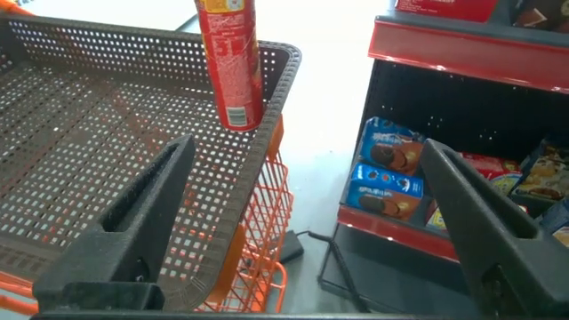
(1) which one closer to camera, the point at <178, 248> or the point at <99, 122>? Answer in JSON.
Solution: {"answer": "point at <178, 248>"}
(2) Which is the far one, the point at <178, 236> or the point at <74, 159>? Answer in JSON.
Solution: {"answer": "point at <74, 159>"}
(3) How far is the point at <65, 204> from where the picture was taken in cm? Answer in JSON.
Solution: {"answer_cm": 34.4}
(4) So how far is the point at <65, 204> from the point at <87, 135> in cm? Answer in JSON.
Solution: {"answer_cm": 11.2}
